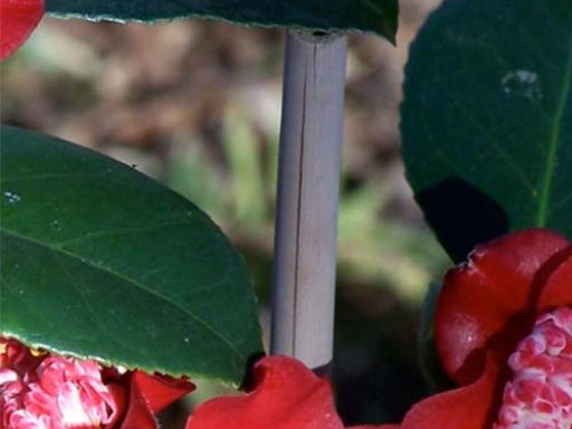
The estimated width of the bamboo stake is 1.3 cm.
The bamboo stake sits 49.0 cm from the camera.
